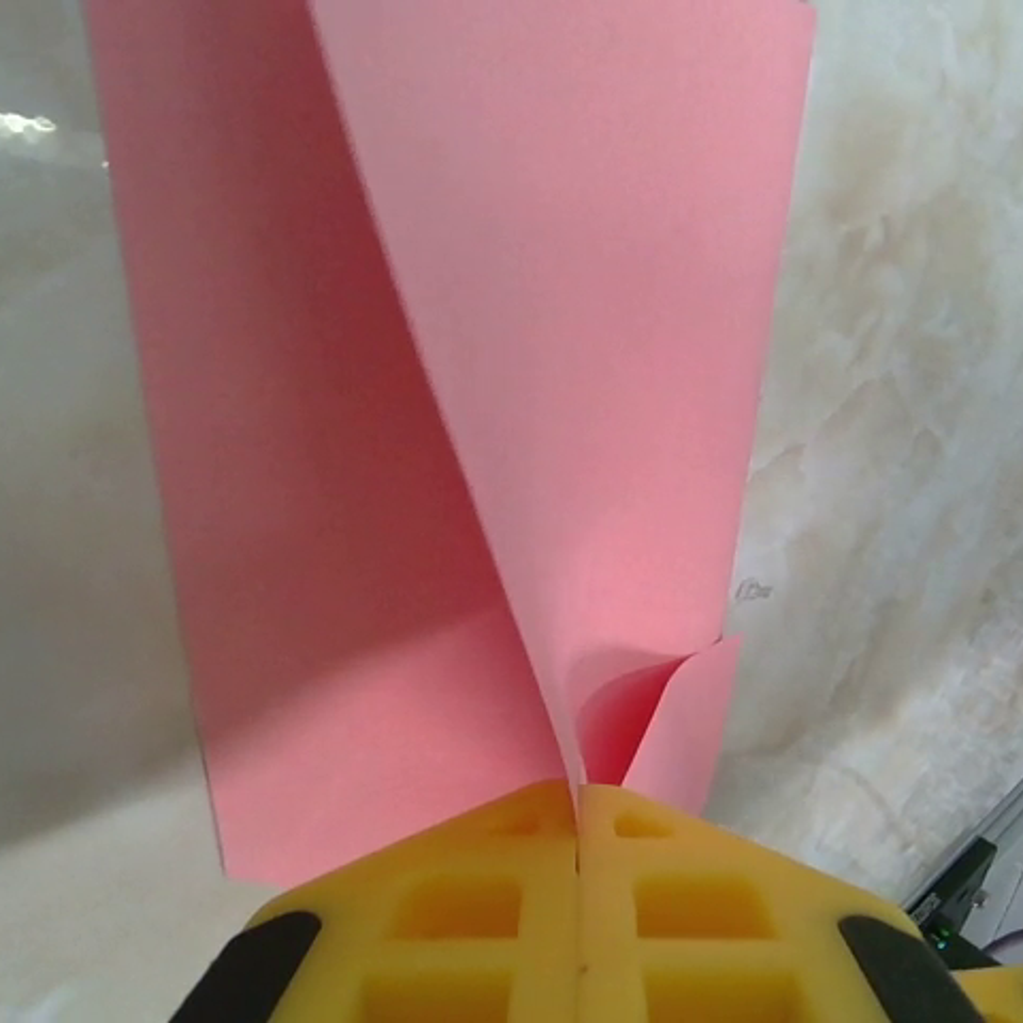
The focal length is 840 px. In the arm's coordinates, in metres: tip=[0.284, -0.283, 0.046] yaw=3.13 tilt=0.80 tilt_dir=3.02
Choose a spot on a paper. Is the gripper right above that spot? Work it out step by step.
Paper: pixel (574, 169)
Spot straight below the gripper: (431, 704)
Offset right in the picture ≈ 0.026 m
Offset up in the picture ≈ 0.063 m
Picture right, in the arm's axes = (cos(yaw), sin(yaw)) = (cos(3.13), sin(3.13)) = (-1.000, 0.012)
Picture up, in the arm's axes = (-sin(yaw), cos(yaw)) = (-0.012, -1.000)
Move = offset right × picture right + offset up × picture up = 0.026 × (-1.000, 0.012) + 0.063 × (-0.012, -1.000) = (-0.027, -0.063) m
Goal = tip + move = (0.284, -0.283) + (-0.027, -0.063) = (0.257, -0.346) m
Length of the move = √((-0.027)² + (-0.063)²) = 0.069 m
Lined up (within 0.02 m)? 0.069 ≥ 0.02, so no
